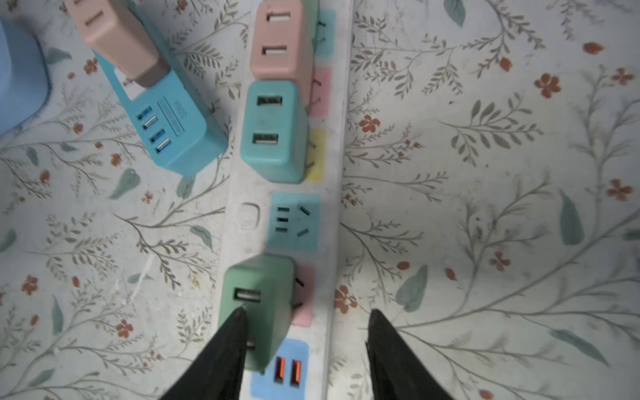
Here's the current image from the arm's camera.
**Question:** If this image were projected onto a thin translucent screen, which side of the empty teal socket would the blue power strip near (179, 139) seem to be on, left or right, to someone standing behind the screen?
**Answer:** Right.

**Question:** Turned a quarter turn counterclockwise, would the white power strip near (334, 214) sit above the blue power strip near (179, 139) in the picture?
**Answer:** Yes.

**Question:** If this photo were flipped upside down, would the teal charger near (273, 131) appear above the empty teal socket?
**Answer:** No.

